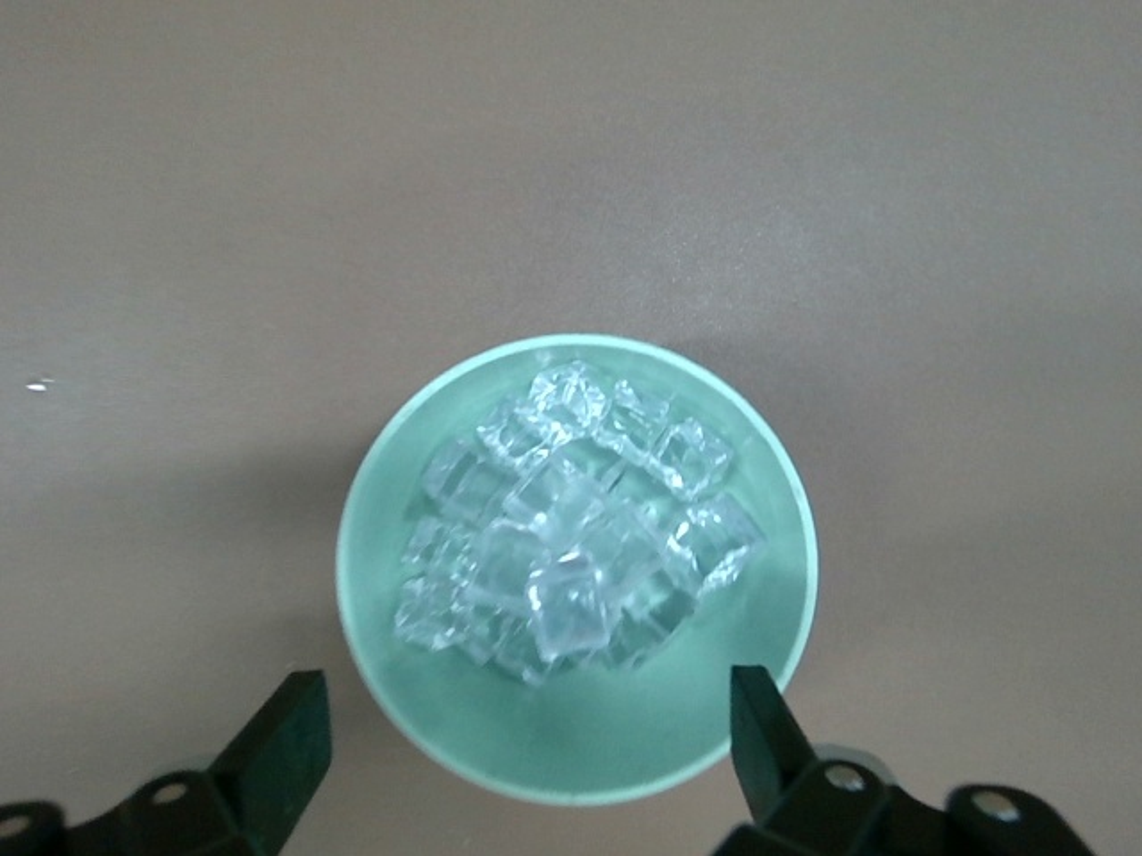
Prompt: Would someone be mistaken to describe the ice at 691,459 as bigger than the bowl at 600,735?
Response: yes

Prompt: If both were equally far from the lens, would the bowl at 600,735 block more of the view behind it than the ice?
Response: yes

